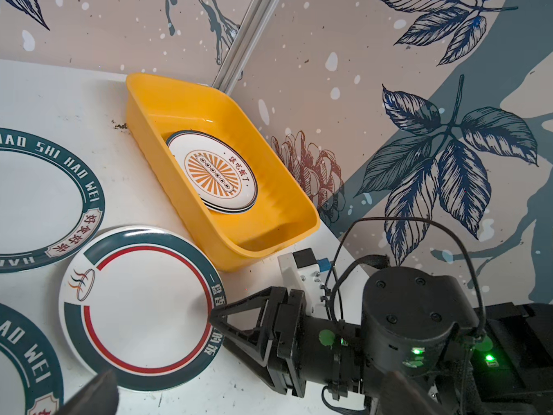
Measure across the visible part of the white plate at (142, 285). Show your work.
Actual size ≈ 17.4 cm
Edges: (135, 389), (147, 226)
Size in pixels = sqrt((147 - 135)^2 + (389 - 226)^2) = 163 px
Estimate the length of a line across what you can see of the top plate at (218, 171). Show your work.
Actual size ≈ 18.3 cm
Edges: (190, 130), (244, 211)
Size in pixels = sqrt((244 - 190)^2 + (211 - 130)^2) = 97 px
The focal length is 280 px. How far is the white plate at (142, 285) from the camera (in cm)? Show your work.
Distance from the camera = focal length * actual size / size in pixels = 280 * 17.4 / 163 = 29.9 cm
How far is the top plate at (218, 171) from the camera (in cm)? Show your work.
Distance from the camera = focal length * actual size / size in pixels = 280 * 18.3 / 97 = 52.8 cm
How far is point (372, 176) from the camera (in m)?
0.623
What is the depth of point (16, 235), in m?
0.278
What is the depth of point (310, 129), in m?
0.679
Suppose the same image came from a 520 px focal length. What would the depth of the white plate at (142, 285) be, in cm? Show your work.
Distance from the camera = focal length * actual size / size in pixels = 520 * 17.4 / 163 = 55.5 cm
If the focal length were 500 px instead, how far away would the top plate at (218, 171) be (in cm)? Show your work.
Distance from the camera = focal length * actual size / size in pixels = 500 * 18.3 / 97 = 94.3 cm
